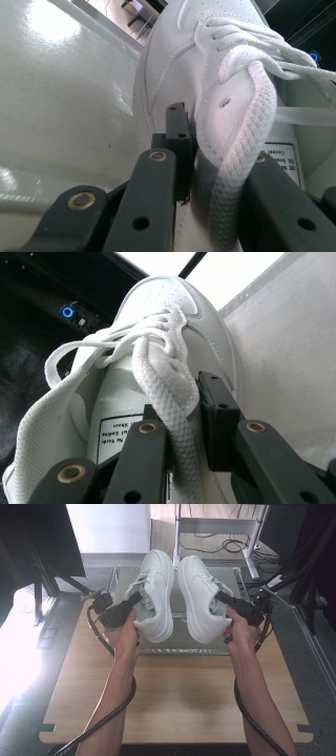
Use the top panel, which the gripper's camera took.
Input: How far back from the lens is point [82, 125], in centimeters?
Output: It's about 17.9 cm away.
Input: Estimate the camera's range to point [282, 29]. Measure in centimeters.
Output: 129.0 cm or so.
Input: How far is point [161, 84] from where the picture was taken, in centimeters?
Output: Maybe 13.5 cm.
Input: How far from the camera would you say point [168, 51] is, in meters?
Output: 0.134 m.
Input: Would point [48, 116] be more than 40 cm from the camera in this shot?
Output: no
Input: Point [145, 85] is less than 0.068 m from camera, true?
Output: no
